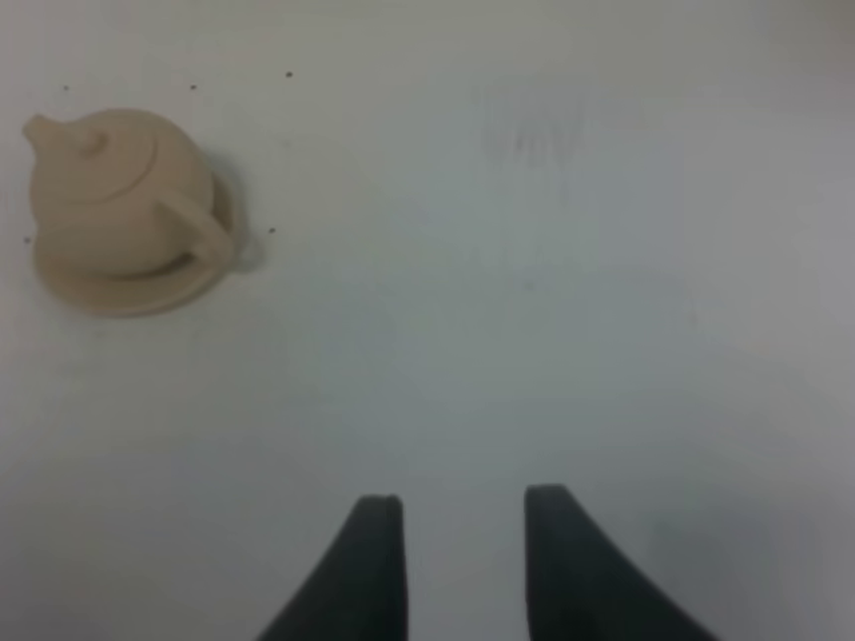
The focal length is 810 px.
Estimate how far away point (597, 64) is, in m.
0.518
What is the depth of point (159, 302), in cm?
42.3
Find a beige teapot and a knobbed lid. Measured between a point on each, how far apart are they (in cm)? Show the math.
Beige teapot: pixel (131, 210), depth ≈ 39.2 cm
Knobbed lid: pixel (94, 156), depth ≈ 39.1 cm
Difference in the image plane ≈ 3.0 cm
Depth difference = 39.2 − 39.1 = 0.1 cm
Distance = √(difference in the image plane² + depth difference²) = √(3.0² + 0.1²) = 3.0 cm
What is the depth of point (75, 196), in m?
0.387
